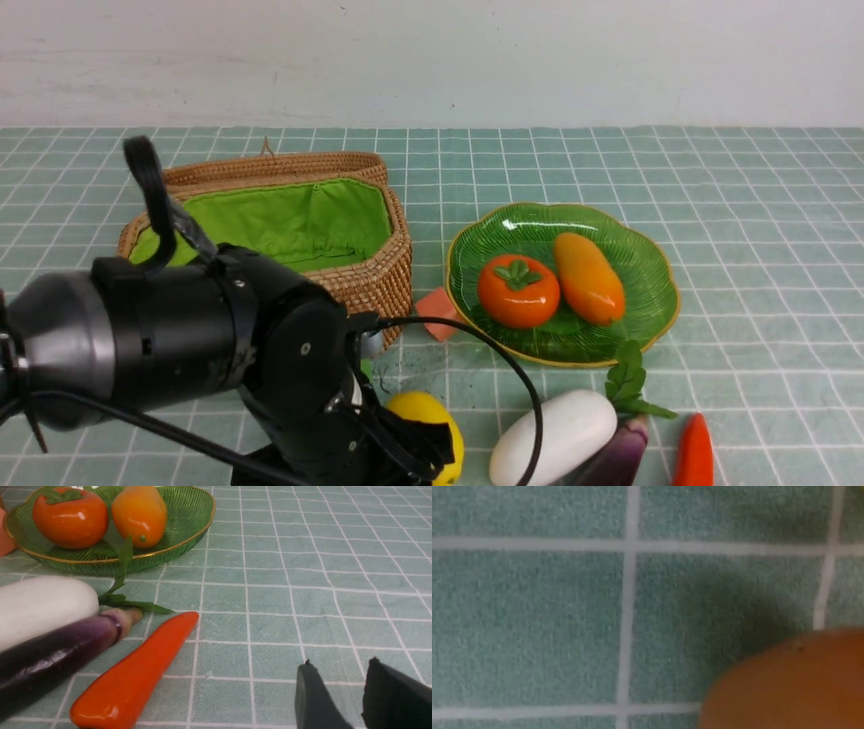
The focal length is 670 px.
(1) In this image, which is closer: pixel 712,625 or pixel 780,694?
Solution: Pixel 780,694
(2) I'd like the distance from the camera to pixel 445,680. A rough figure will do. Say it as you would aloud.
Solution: Fifteen centimetres
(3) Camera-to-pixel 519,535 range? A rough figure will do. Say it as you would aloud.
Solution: Fourteen centimetres
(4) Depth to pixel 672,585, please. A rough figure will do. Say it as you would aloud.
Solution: Fifteen centimetres
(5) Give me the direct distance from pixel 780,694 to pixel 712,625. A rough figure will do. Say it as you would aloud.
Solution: Three centimetres
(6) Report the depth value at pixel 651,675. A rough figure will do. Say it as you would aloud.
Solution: Sixteen centimetres
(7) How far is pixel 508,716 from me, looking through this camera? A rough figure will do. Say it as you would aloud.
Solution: Fifteen centimetres
